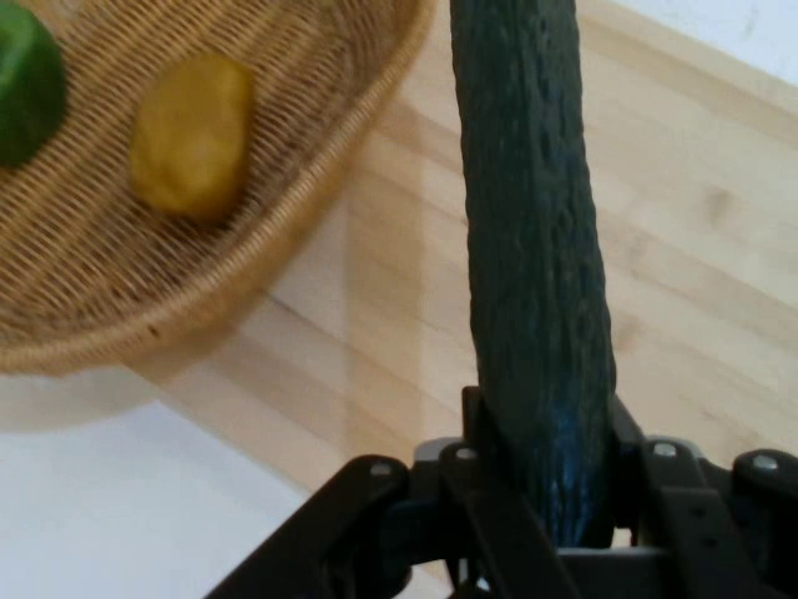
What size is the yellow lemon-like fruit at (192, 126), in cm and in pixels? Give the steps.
Physical size: about 8.1 cm
Endpoints: (183, 214), (200, 57)
Apparent size = sqrt((200 - 183)^2 + (214 - 57)^2) = 158 px
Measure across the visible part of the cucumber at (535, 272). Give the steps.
Physical size: about 2.6 cm
Endpoints: (470, 279), (602, 265)
Apparent size = sqrt((602 - 470)^2 + (279 - 265)^2) = 133 px
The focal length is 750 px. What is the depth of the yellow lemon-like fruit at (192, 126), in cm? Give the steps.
Distance from the camera = focal length * physical size / apparent size = 750 * 8.1 / 158 = 38.4 cm
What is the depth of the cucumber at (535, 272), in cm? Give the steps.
Distance from the camera = focal length * physical size / apparent size = 750 * 2.6 / 133 = 14.7 cm
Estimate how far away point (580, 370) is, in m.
0.144
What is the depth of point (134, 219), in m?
0.400
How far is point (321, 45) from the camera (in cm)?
44.1
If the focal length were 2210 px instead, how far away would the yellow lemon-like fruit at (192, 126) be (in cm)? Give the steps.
Distance from the camera = focal length * physical size / apparent size = 2210 * 8.1 / 158 = 113.3 cm
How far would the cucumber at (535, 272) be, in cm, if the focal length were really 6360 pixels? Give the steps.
Distance from the camera = focal length * physical size / apparent size = 6360 * 2.6 / 133 = 124.3 cm
